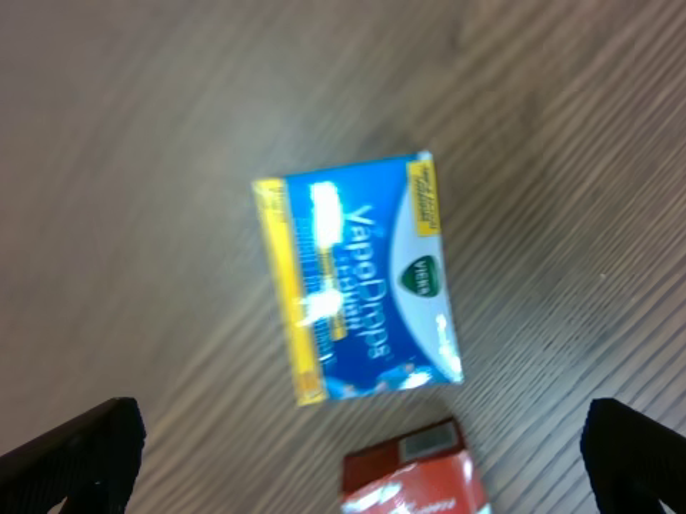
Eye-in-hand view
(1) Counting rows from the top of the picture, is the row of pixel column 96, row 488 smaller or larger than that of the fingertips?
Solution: larger
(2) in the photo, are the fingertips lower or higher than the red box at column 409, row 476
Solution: higher
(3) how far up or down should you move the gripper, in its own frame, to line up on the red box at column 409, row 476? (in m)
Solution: 0.129 down
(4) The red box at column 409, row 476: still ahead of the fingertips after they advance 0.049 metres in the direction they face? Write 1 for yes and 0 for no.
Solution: 1
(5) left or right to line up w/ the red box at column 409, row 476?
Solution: right
